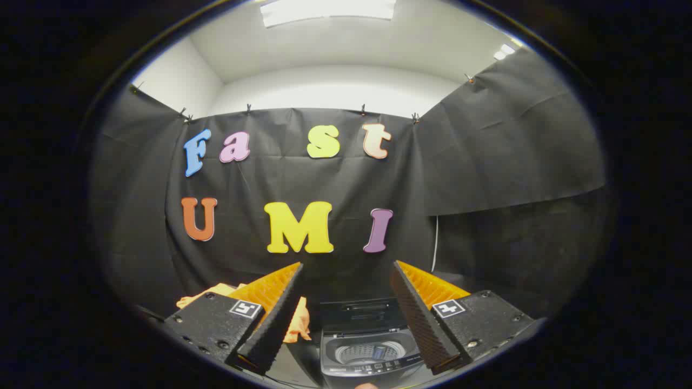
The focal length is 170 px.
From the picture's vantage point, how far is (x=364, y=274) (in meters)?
0.912

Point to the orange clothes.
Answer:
[297,324]

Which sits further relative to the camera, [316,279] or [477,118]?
[316,279]

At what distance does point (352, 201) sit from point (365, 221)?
0.145 meters

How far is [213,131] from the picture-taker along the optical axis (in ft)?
2.788

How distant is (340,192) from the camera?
3.060ft

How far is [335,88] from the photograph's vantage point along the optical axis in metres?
1.054

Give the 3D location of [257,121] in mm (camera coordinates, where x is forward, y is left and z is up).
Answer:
(932, 626, 576)

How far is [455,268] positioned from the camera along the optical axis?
0.766 metres

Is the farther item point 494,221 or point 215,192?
point 215,192

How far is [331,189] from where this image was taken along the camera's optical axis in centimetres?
93.3

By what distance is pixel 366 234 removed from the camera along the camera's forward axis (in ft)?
3.066

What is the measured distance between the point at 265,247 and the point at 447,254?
1.028 m

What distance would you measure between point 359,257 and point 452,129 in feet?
3.134

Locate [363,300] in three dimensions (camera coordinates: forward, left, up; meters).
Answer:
(0.526, -0.044, -0.433)

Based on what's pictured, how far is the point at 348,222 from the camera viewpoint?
3.033 feet

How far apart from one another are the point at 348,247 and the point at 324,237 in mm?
145
